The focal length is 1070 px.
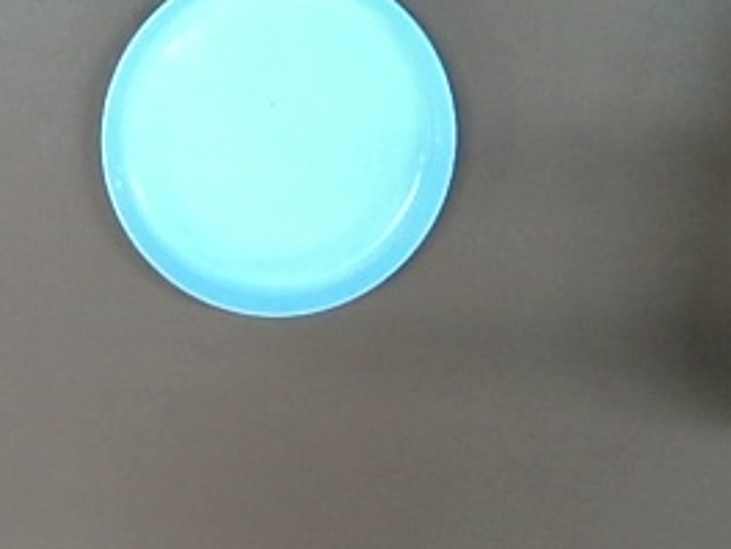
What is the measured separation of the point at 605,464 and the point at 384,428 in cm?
13.0

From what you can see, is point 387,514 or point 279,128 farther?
point 387,514

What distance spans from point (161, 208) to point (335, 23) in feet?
0.435

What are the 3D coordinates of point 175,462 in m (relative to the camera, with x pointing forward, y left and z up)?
(0.612, 0.111, -0.109)

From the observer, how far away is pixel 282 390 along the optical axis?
61.0cm

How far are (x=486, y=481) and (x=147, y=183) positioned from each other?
0.262m

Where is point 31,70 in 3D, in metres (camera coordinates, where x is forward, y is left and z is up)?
(0.555, 0.178, 0.109)

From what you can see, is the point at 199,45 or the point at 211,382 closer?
the point at 199,45

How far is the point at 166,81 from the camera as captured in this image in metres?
0.559

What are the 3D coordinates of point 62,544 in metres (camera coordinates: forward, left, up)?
(0.615, 0.181, -0.162)

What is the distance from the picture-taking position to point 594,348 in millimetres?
626

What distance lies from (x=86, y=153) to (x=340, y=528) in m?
0.263

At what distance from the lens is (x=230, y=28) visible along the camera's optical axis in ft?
1.830

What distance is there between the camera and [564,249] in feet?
2.006

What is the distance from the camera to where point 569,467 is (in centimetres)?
64.1

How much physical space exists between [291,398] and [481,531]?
14.1 centimetres

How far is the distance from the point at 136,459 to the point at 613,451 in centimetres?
27.7

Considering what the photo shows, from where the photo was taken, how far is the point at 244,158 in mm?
574

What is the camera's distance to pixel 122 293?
0.587m

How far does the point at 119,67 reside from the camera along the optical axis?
545mm
